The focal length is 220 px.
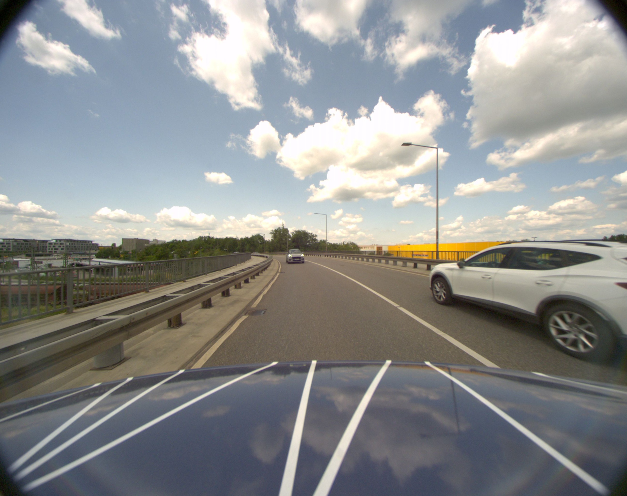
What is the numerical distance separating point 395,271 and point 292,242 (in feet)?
202

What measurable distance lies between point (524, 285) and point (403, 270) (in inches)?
407

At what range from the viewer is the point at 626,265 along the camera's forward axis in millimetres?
2498

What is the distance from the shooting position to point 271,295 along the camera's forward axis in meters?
7.94

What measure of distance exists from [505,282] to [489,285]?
298 mm

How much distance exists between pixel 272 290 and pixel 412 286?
18.4 ft

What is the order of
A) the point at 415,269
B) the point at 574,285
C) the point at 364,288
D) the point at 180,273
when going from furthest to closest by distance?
the point at 415,269 → the point at 180,273 → the point at 364,288 → the point at 574,285

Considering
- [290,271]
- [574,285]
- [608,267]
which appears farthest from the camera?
[290,271]

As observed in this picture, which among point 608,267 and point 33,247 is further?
point 33,247

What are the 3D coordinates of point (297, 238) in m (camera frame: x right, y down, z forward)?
(-5.67, -3.92, 73.59)

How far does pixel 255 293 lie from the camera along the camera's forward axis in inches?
321

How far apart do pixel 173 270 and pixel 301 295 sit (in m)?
5.27

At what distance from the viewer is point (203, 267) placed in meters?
11.5

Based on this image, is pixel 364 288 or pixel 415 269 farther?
pixel 415 269

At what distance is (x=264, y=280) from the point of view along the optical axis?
11327mm

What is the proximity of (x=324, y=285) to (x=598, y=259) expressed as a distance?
7.61m

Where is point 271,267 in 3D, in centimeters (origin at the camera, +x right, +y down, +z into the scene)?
(-377, 145, 1922)

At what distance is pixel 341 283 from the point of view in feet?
33.7

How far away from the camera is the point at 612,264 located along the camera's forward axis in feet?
8.64

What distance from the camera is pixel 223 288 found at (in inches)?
227

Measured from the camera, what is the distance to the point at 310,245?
76600 millimetres

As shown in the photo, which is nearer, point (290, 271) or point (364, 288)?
point (364, 288)

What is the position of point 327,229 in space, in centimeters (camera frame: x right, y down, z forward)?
(255, -422, 4537)
